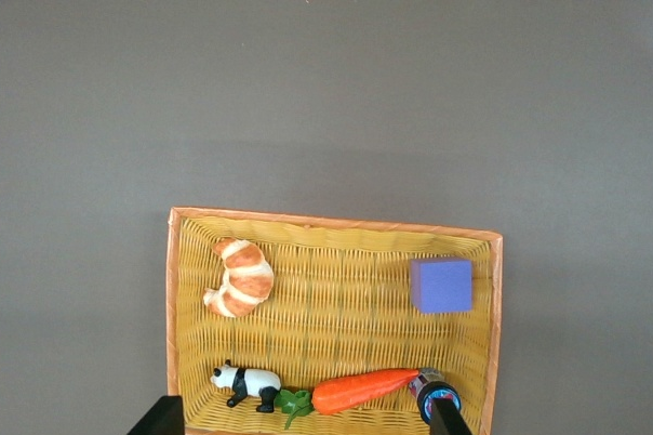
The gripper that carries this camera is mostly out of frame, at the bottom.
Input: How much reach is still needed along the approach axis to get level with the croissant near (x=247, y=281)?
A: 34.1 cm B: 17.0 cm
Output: A
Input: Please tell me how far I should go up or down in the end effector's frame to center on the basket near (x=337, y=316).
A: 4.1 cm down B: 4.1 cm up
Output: A
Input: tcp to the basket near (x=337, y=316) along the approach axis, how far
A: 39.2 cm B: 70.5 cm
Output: A
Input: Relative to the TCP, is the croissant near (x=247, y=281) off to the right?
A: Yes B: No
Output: B
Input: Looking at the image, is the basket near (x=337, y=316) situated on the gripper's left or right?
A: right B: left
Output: A
